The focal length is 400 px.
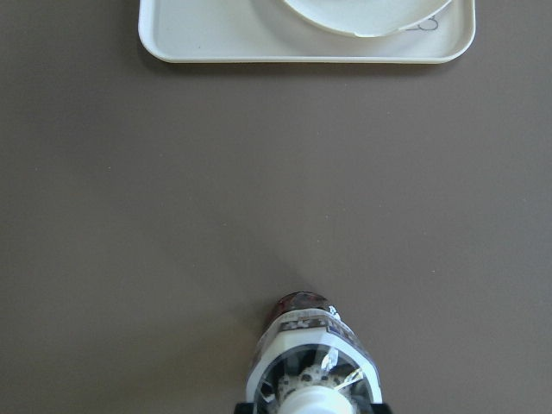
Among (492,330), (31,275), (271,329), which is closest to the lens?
(271,329)

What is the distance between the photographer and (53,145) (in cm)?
37.4

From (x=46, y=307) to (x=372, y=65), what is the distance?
36.8 centimetres

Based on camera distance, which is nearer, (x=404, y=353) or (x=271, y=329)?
(x=271, y=329)

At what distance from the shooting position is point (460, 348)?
33.7 centimetres

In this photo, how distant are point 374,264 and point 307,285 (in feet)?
0.201

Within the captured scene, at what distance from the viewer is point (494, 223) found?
1.140ft

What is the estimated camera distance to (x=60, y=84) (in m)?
0.381

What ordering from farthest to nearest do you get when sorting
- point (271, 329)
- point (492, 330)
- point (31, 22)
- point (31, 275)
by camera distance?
point (31, 22)
point (31, 275)
point (492, 330)
point (271, 329)

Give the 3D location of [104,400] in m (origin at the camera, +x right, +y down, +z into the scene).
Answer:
(-0.149, 0.169, 0.345)

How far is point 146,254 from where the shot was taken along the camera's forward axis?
1.174 feet

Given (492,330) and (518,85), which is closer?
(492,330)

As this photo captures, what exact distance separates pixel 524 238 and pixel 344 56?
227mm

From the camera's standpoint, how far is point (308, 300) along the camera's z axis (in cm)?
32.6

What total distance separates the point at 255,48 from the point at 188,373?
298mm

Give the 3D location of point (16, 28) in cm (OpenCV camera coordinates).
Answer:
(-25.6, -17.4, 39.0)

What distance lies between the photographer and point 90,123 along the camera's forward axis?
375 mm

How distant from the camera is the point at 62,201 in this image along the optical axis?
0.367 meters

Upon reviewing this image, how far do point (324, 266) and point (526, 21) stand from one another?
29.4 centimetres

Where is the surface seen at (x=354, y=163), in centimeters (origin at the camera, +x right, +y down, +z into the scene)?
(6.9, -3.8, 35.9)

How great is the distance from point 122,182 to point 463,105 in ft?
1.046

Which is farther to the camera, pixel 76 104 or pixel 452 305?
pixel 76 104

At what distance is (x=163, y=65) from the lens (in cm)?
37.8
